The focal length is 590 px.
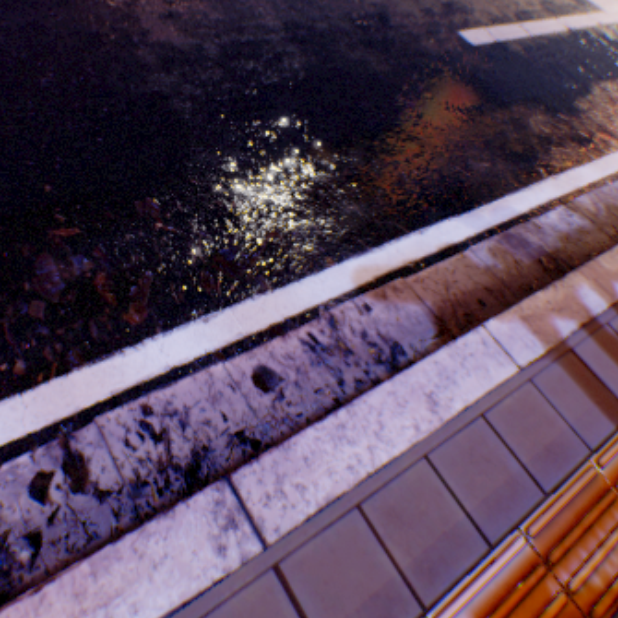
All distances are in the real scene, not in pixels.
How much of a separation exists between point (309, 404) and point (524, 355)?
3.26 feet

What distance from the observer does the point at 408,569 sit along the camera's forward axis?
2.05 m

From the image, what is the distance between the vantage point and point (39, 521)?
181 cm

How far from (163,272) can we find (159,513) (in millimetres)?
1014

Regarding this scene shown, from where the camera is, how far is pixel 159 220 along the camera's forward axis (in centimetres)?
260

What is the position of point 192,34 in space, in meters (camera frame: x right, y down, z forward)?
(-0.73, -1.75, 3.47)

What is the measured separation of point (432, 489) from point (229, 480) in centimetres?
72

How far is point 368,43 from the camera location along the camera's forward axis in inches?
167

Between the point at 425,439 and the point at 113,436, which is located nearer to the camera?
the point at 113,436

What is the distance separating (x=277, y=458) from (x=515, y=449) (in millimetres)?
962

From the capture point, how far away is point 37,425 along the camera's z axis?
1.95 m

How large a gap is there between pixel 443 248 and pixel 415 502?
1.52 meters

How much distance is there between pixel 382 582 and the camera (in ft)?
6.54

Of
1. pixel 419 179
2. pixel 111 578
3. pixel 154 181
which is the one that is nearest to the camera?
pixel 111 578

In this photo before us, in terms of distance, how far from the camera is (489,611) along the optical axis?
2.10 meters

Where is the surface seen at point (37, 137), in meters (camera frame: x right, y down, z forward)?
(-1.28, -0.81, 2.54)

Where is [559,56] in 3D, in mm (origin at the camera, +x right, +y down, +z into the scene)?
(2214, -2290, 5403)

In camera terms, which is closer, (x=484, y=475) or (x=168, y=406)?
(x=168, y=406)

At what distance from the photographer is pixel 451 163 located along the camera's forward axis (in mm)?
3776

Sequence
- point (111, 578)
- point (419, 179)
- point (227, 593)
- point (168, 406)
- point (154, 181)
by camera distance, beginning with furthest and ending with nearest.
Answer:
point (419, 179)
point (154, 181)
point (168, 406)
point (227, 593)
point (111, 578)

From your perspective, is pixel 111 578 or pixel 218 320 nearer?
pixel 111 578

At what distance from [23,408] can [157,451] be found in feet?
1.57

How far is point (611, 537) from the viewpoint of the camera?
2.44 metres
